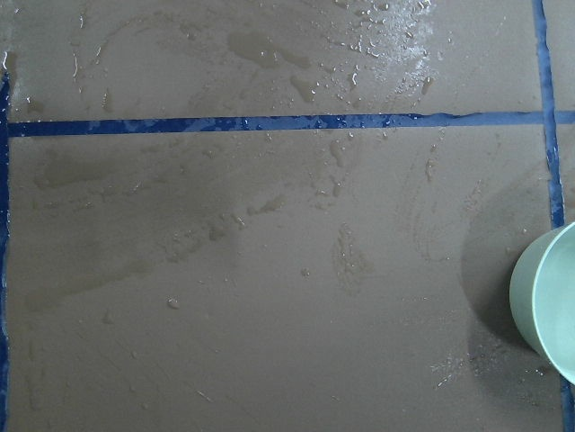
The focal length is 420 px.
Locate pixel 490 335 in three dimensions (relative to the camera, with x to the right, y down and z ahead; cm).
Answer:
(14.7, 8.5, 30.3)

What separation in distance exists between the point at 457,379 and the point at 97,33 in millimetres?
357

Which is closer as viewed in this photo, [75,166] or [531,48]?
[75,166]

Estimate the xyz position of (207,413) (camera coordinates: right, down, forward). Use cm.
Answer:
(-5.5, 13.4, 28.8)

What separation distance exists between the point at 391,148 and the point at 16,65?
273 millimetres

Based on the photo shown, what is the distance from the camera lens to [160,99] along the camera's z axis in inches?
11.71

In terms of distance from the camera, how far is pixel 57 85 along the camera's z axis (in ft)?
0.96

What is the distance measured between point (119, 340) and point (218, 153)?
0.15 metres

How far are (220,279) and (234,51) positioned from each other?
0.537 ft

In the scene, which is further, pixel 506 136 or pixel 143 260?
pixel 506 136

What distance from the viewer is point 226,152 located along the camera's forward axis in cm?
29.8

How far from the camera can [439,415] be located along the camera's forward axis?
0.30 m

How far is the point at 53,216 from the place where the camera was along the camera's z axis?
0.29 m

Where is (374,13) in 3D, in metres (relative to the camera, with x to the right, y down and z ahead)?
(0.064, -0.152, 0.311)

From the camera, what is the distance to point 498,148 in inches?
12.23

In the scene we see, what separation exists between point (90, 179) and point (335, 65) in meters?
0.19

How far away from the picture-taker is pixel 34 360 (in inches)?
11.12

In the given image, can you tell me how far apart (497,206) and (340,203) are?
116mm

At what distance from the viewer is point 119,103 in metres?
0.29

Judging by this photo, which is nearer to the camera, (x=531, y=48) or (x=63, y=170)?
(x=63, y=170)

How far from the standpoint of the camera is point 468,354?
30.1 cm
